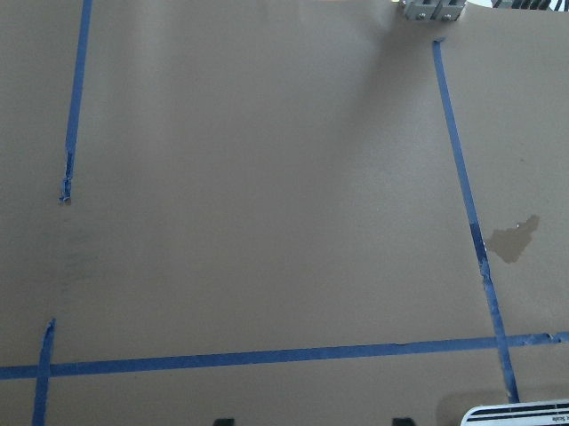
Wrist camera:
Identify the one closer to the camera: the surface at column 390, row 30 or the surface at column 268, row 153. surface at column 268, row 153
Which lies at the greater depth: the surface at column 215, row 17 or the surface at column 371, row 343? surface at column 215, row 17
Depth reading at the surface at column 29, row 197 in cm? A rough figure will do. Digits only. 38
